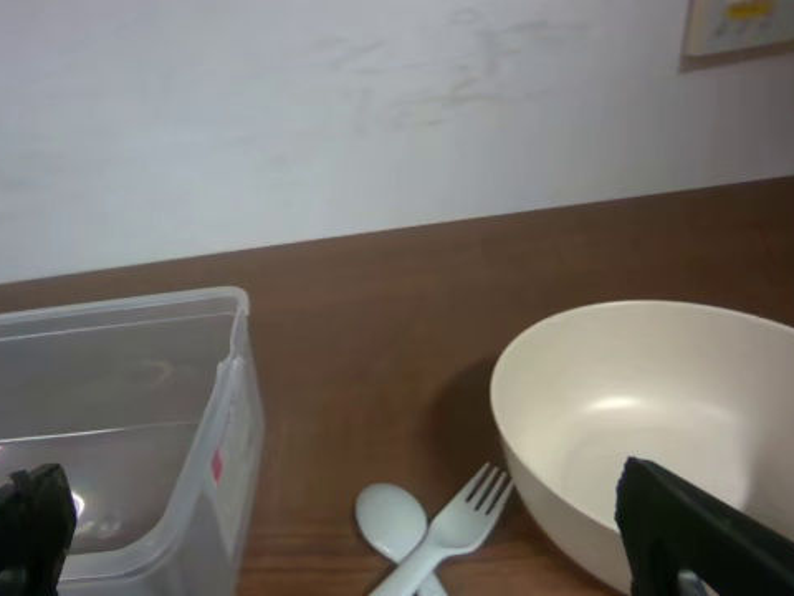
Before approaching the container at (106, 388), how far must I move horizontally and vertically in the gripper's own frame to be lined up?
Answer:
It's 15.6 cm left and 13.9 cm down in the gripper's frame.
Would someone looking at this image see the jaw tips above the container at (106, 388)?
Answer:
No.
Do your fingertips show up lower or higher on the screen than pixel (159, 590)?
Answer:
In the picture, the fingertips appear higher than pixel (159, 590).
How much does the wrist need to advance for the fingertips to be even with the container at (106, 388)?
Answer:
I'd say 23.6 cm.
